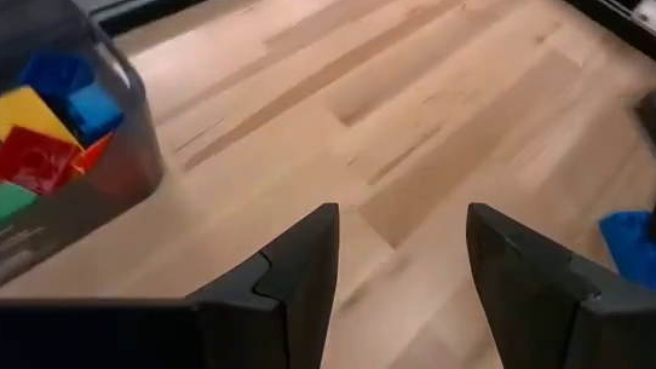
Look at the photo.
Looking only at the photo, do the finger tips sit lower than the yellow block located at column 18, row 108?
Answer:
Yes.
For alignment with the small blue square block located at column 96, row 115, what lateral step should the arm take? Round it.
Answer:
Close to 17 centimetres left.
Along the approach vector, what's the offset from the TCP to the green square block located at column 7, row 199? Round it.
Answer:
That'd be 8 centimetres.
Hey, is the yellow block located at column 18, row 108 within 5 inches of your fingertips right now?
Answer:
No.
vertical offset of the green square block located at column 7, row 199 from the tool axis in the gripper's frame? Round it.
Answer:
You'd move 3 centimetres down.
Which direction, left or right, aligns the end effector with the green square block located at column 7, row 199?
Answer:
Left.
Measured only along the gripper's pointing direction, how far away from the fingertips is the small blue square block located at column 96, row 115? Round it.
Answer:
Around 13 centimetres forward.
